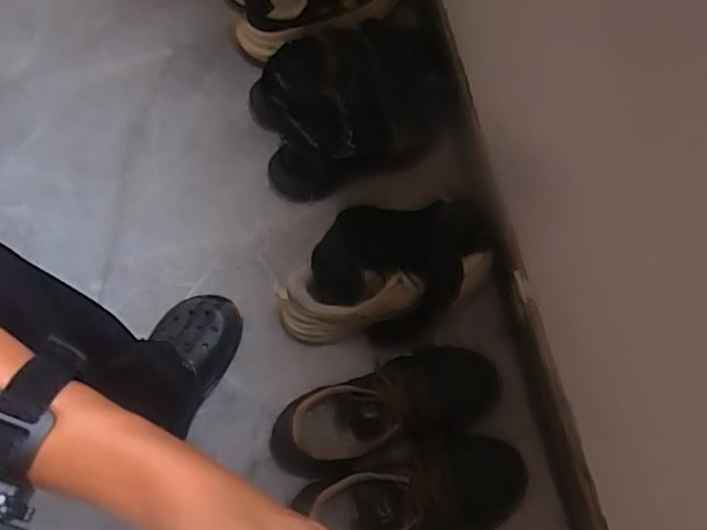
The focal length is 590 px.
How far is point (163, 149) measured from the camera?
1.018 m

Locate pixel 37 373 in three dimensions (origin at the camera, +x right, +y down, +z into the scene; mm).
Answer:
(-144, 50, 279)

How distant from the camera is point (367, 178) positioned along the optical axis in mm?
918

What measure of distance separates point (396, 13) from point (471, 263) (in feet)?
1.535

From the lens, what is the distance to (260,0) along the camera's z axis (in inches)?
38.66

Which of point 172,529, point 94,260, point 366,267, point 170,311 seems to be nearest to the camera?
point 172,529

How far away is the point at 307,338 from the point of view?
830 mm

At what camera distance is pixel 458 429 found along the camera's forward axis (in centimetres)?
76.3

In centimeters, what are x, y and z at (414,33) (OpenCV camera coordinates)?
(9.7, -36.3, 93.4)

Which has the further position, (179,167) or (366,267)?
(179,167)

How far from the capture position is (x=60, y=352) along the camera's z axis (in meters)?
0.287

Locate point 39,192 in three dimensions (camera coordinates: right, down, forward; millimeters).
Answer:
(-529, -121, 1038)

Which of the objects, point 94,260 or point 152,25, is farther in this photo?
point 152,25

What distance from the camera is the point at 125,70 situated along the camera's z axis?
1.108m

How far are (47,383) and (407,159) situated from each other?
709 millimetres

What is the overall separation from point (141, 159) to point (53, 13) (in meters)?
0.444

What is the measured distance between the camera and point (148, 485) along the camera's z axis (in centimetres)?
27.6

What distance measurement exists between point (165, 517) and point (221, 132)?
805 millimetres

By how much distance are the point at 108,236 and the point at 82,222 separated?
0.057m

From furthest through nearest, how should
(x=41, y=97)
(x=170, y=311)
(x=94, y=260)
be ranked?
(x=41, y=97)
(x=94, y=260)
(x=170, y=311)

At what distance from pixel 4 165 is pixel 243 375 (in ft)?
2.006

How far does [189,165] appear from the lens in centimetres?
99.7

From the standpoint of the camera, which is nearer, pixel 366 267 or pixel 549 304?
pixel 366 267
